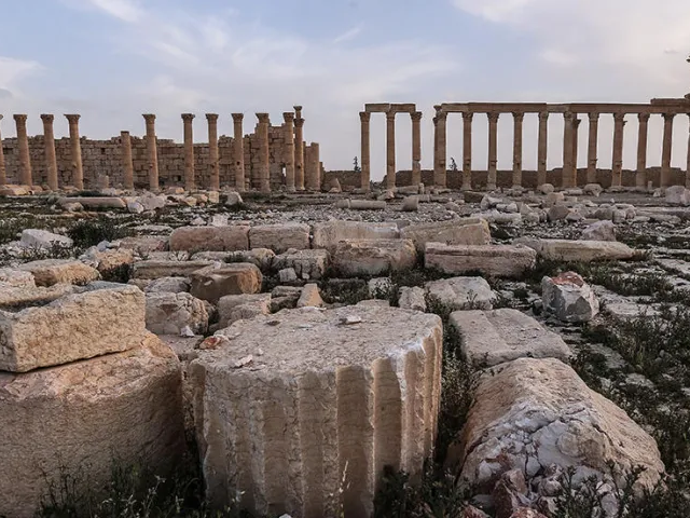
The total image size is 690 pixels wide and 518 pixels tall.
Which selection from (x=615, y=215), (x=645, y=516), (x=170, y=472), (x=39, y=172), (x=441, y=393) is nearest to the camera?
(x=645, y=516)

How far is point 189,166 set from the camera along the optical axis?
3731cm

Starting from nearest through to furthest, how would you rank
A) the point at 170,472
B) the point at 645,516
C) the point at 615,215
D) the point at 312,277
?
the point at 645,516 < the point at 170,472 < the point at 312,277 < the point at 615,215

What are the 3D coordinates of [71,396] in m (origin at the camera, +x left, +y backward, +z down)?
(1.30, -3.01, 0.65)

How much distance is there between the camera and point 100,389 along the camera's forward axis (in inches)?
123

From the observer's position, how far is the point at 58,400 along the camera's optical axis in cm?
297

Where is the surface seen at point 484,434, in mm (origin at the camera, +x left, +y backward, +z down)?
(-728, -3189, 913)

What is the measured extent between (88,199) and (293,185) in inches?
678

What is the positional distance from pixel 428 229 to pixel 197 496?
8.03m

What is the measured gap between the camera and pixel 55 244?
435 inches

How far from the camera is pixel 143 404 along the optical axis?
3.24 metres

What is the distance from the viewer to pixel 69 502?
2.90 meters

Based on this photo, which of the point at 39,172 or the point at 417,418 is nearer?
the point at 417,418

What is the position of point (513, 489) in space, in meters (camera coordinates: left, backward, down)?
(-0.77, -2.80, 1.06)

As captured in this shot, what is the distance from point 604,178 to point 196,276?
3948cm

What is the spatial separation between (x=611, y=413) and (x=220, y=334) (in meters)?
2.35

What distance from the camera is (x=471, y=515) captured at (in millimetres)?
2691

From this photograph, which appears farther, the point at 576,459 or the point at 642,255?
the point at 642,255

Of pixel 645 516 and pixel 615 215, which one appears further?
pixel 615 215

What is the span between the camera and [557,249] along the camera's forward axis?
973 cm

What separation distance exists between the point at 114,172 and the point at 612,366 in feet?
133

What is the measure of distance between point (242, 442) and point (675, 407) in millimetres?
3031

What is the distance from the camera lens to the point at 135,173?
40.9 metres
